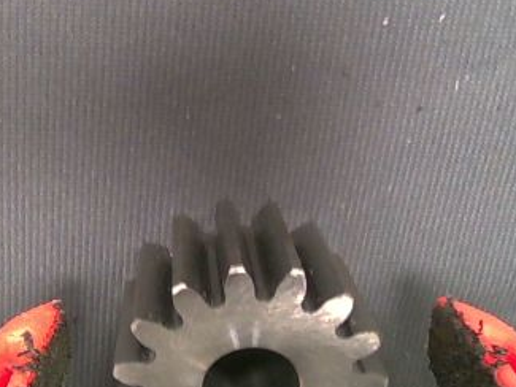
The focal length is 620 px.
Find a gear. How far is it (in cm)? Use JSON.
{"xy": [250, 340], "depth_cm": 9.5}
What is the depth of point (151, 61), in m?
0.100
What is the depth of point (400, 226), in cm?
11.3
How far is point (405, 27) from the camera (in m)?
0.100
